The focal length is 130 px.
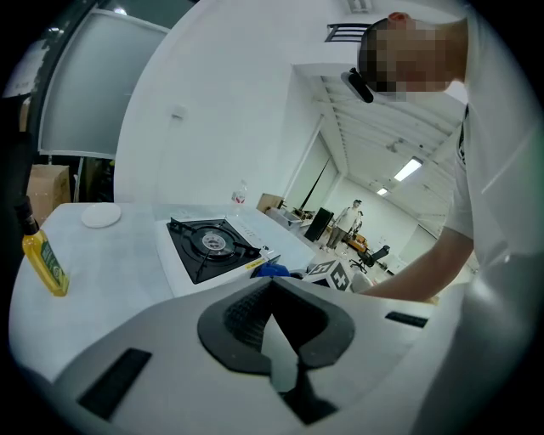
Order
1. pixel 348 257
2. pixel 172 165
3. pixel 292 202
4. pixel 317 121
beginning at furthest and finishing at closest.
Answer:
1. pixel 348 257
2. pixel 292 202
3. pixel 317 121
4. pixel 172 165

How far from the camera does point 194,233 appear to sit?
1.076ft

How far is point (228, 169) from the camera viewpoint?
1.272 meters

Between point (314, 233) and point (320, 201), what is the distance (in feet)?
5.861

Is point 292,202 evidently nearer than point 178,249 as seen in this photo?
No

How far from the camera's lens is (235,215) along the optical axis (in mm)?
694

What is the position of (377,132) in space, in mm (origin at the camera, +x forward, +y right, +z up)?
(1665, 1920, 1491)

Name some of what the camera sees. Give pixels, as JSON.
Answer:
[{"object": "yellow bottle", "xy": [42, 260]}]

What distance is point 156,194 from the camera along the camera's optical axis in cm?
86.8

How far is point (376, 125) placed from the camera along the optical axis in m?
1.498

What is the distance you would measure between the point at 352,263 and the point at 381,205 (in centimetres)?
283.4

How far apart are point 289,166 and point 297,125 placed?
0.662 m

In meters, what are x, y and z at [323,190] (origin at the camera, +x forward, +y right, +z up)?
(4.525, 1.947, 0.927)

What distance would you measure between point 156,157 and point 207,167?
45.9cm

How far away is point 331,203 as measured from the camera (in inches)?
203.34

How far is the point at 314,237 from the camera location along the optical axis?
362.1 cm

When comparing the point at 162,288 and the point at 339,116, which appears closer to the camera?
the point at 162,288

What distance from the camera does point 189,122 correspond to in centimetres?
77.5
